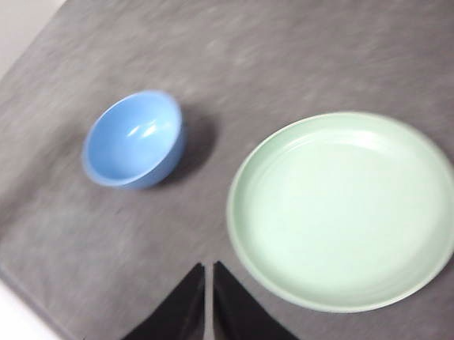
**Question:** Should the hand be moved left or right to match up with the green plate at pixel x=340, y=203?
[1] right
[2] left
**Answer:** [1]

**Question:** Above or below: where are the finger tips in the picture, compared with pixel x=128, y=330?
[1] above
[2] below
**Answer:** [1]

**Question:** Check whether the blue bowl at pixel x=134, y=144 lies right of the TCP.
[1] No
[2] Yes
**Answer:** [1]

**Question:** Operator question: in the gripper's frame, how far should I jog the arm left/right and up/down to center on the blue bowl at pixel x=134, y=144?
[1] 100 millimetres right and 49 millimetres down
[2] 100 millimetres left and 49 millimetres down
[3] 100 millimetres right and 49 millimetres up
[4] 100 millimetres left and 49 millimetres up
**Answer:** [2]

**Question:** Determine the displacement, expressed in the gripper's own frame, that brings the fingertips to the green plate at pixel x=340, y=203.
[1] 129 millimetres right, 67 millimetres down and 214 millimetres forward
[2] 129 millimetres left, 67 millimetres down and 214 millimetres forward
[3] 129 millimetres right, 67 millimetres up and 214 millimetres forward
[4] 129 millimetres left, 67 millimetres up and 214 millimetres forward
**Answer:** [1]

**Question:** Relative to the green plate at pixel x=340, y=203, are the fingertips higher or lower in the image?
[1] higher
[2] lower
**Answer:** [2]

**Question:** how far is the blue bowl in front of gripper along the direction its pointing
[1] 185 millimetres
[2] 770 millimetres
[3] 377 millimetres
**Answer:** [3]

